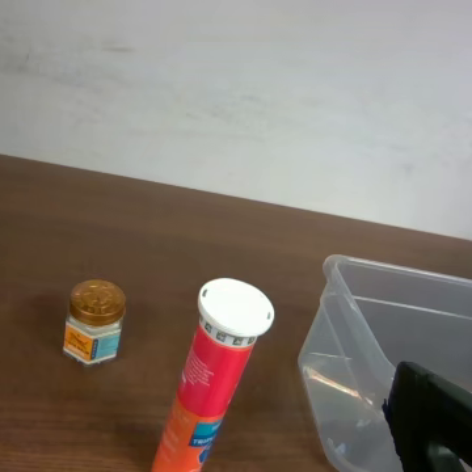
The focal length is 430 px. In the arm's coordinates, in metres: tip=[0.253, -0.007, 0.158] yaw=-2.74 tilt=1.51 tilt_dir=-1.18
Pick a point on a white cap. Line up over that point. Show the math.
White cap: pixel (236, 308)
Going straight down, the gripper lands: below the image
Error right in the image ~ 0.029 m
Error up in the image ~ 0.077 m
Image right, in the arm's axes = (cos(yaw), sin(yaw)) = (cos(-2.74), sin(-2.74)) = (-0.920, -0.391)
Image up, in the arm's axes = (-sin(yaw), cos(yaw)) = (0.391, -0.920)
Move = error right * image right + error up * image up = 0.029 * (-0.920, -0.391) + 0.077 * (0.391, -0.920) = (0.003, -0.082) m
Target = tip + move = (0.253, -0.007) + (0.003, -0.082) = (0.256, -0.089) m
Length of the move = sqrt(0.003**2 + (-0.082)**2) = 0.082 m
Lined up to begin with (within 0.02 m)? 0.082 >= 0.02, so no
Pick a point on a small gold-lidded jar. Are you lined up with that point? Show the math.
Small gold-lidded jar: pixel (97, 296)
Going straight down, the gripper lands: below the image
Error right in the image ~ -0.037 m
Error up in the image ~ 0.174 m
Image right, in the arm's axes = (cos(yaw), sin(yaw)) = (cos(-2.74), sin(-2.74)) = (-0.920, -0.391)
Image up, in the arm's axes = (-sin(yaw), cos(yaw)) = (0.391, -0.920)
Move = error right * image right + error up * image up = -0.037 * (-0.920, -0.391) + 0.174 * (0.391, -0.920) = (0.102, -0.146) m
Target = tip + move = (0.253, -0.007) + (0.102, -0.146) = (0.355, -0.153) m
Length of the move = sqrt(0.102**2 + (-0.146)**2) = 0.178 m
Lined up (within 0.02 m)? 0.178 >= 0.02, so no
